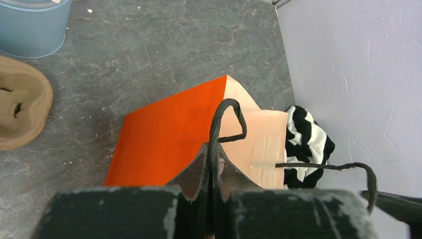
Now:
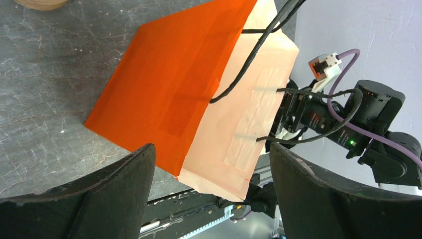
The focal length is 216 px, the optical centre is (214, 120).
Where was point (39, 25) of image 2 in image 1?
[24, 154]
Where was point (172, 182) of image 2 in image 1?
out of view
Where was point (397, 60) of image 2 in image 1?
[405, 61]
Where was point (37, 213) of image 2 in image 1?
on the gripper
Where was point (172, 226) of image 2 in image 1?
out of view
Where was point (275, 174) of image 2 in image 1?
on the gripper
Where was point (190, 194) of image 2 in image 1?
out of view
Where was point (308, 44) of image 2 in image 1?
[304, 65]
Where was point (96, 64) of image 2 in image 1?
[88, 170]
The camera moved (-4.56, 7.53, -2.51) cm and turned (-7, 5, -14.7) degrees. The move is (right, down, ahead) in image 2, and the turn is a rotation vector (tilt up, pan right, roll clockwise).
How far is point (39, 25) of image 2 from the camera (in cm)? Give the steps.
Same point in image 1: (24, 154)
Lens distortion: small
Corrected for the turn = (24, 154) rotated by (7, -5, 14.7) degrees = (-12, 73)
Shift in x = -12 - 39 = -51 px
Pixels from centre = -12 - 214 = -226 px
Depth = (focal length · move right - pixels from centre · move ahead) / shift = (216 · (-4.56) - (-226) · (-2.51)) / (-51) = (-984.96 - 567.26) / (-51) = -1552.22 / (-51) = 30.4 cm
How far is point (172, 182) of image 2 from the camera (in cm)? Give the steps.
Same point in image 1: out of view, so can't triangulate
Depth by eye ≈ 50.0 cm
